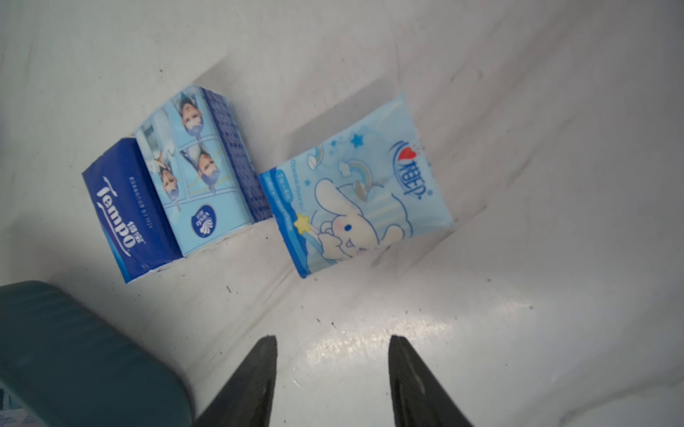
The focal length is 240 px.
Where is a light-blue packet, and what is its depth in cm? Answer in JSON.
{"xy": [355, 198], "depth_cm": 10.2}
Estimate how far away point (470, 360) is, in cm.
12.2
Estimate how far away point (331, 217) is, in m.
0.105
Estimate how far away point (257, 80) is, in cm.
13.6
